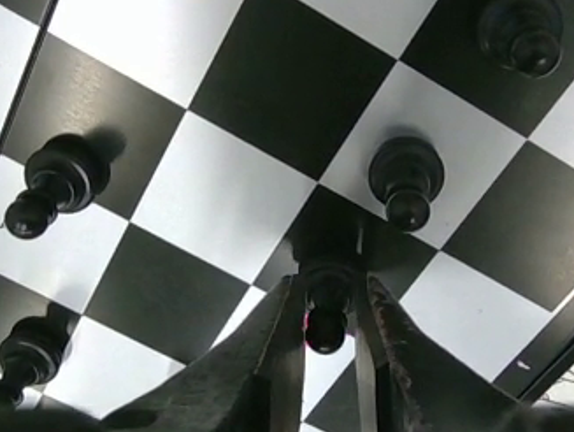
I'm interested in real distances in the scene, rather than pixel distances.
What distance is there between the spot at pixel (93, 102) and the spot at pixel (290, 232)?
5.0 cm.
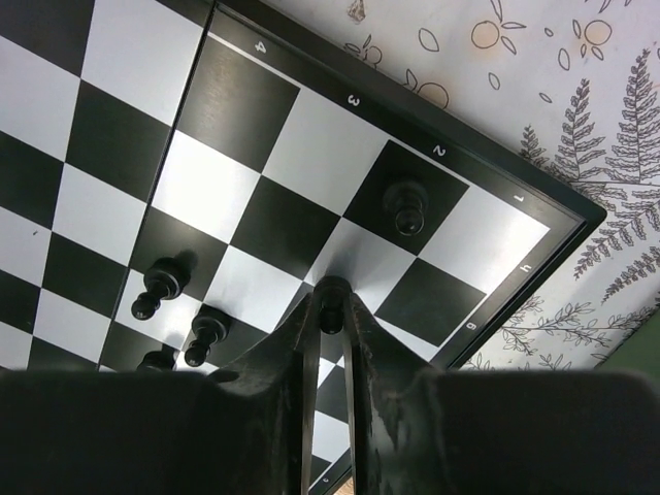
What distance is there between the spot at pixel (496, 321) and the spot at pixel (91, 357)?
18.4 cm.
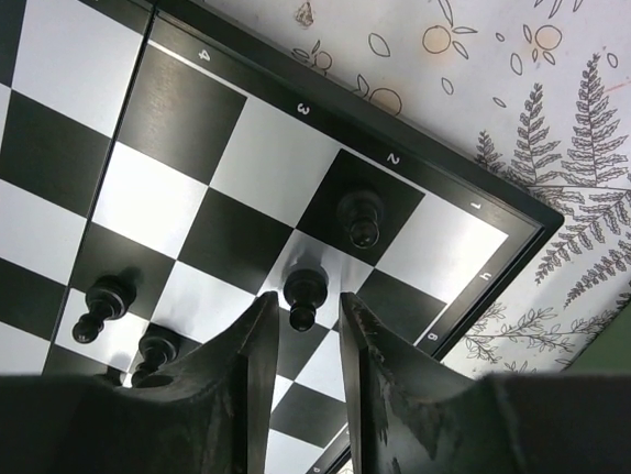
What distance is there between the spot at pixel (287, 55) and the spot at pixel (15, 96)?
8.3 cm.
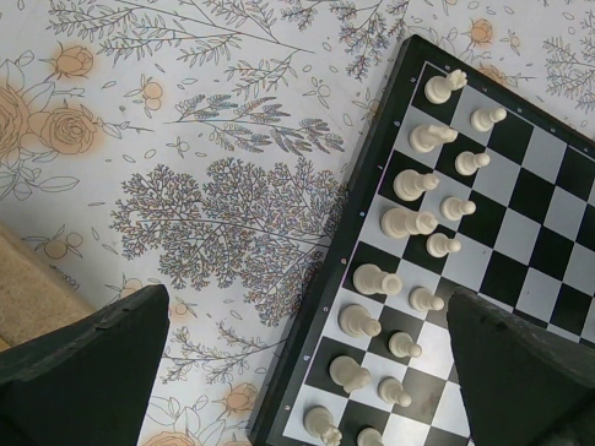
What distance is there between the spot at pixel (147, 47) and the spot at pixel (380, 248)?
18.4 cm.
